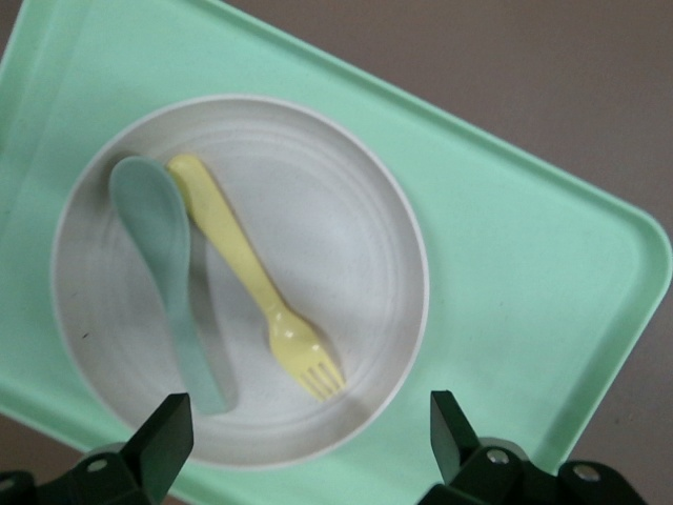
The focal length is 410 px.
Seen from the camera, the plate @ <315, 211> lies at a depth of 228 millimetres.
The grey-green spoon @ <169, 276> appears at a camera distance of 217 millimetres.
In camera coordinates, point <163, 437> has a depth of 126 millimetres.
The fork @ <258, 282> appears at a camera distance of 226 millimetres.
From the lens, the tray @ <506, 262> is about 229 millimetres away.
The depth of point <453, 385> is 238 millimetres.
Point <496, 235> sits 228 millimetres from the camera.
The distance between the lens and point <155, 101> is 227 millimetres.
